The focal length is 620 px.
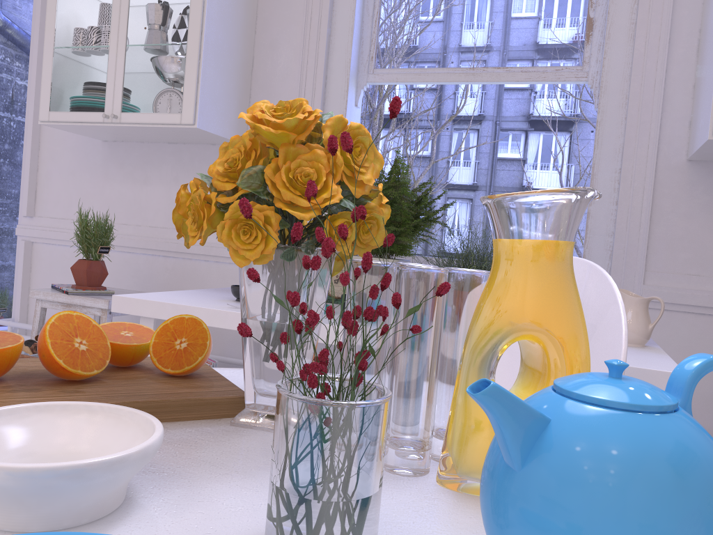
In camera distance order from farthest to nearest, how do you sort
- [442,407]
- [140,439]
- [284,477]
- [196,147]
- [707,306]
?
[196,147], [707,306], [442,407], [140,439], [284,477]

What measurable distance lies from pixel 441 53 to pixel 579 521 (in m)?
2.59

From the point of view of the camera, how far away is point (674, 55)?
2.22 m

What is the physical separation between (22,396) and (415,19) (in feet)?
8.15

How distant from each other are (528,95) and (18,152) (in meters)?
4.18

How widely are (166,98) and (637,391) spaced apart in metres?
2.45

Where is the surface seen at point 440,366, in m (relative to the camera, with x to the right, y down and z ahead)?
(0.08, 0.09, 0.59)

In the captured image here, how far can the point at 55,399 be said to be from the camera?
0.60 metres

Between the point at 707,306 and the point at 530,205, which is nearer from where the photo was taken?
the point at 530,205

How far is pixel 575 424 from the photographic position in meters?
0.32

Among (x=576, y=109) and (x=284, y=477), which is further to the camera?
(x=576, y=109)

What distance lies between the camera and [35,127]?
10.5 feet

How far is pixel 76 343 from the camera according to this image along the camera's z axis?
0.68 m

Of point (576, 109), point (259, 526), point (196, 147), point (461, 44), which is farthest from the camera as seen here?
point (576, 109)

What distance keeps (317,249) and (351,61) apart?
2.23m

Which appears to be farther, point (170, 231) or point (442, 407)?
point (170, 231)

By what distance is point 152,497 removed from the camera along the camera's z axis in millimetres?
457

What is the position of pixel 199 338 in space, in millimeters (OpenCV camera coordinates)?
(-189, 86, 744)

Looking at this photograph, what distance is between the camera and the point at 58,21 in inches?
105

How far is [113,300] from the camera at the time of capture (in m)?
1.81

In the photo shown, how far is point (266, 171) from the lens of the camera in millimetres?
550

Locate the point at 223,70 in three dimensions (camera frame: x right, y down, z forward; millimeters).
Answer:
(-555, -827, 2586)

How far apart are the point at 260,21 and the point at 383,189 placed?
3.97 feet
